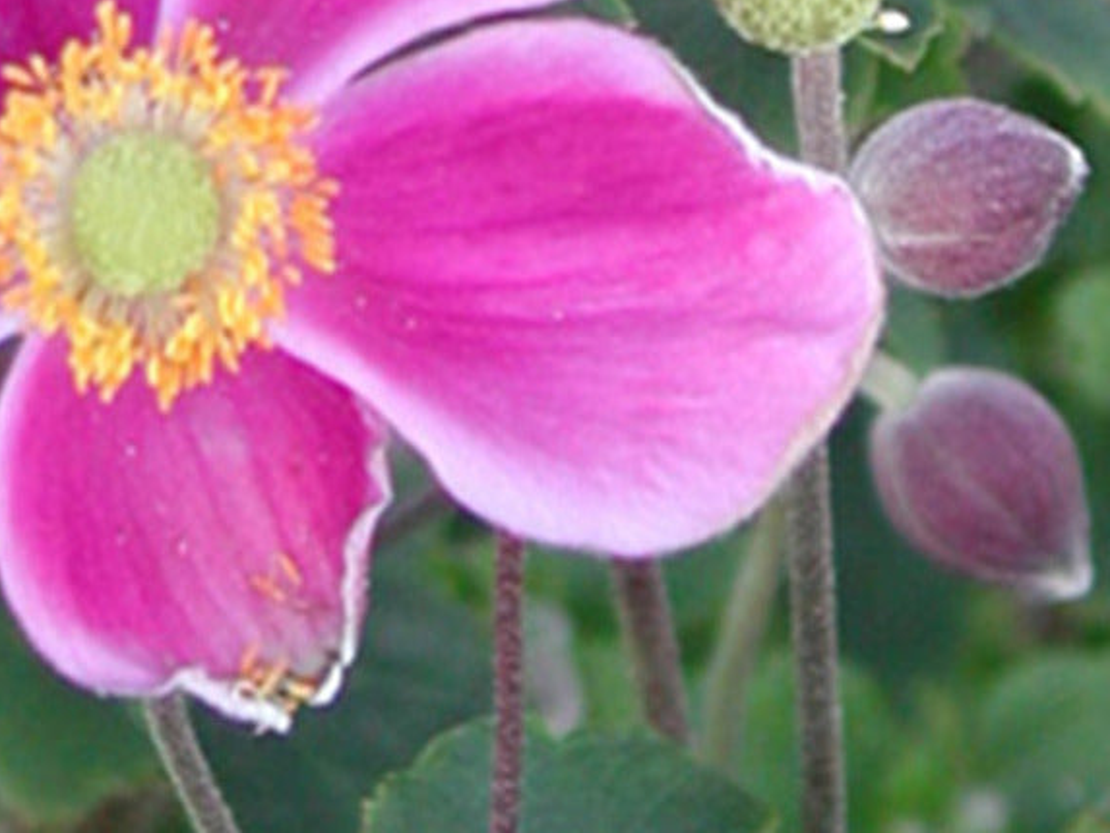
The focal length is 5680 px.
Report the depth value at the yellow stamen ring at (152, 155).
The yellow stamen ring at (152, 155) sits about 0.262 m away.
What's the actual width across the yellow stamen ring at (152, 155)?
About 0.017 m, judging by the image.
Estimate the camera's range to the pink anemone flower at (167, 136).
Its depth is about 0.263 m.
